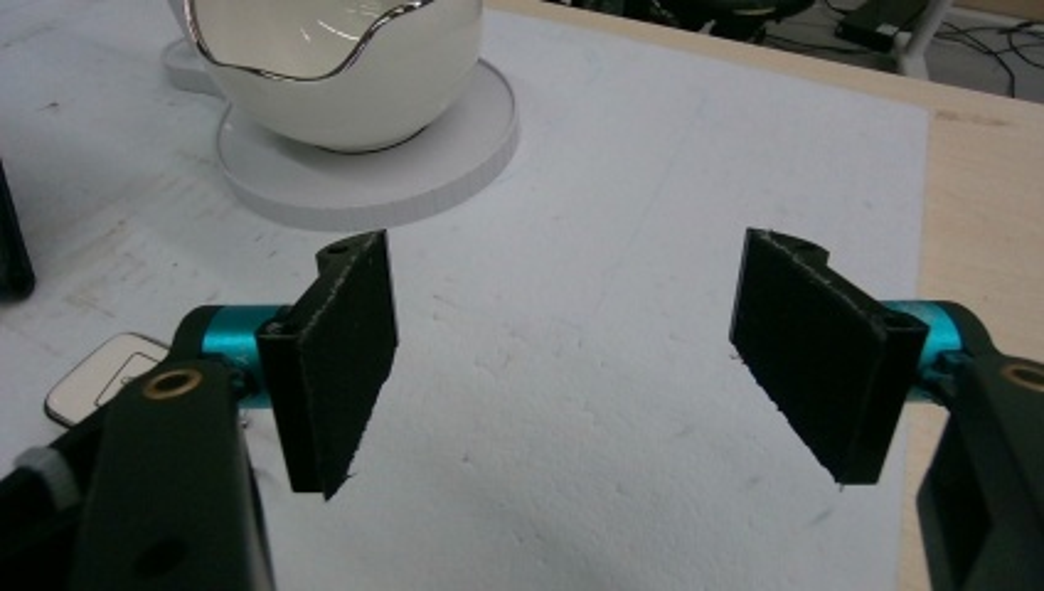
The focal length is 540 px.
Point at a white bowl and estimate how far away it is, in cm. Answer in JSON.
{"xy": [343, 70], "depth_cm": 21.5}
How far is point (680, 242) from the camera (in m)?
0.252
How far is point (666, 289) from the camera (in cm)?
23.3
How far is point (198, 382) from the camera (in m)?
0.069
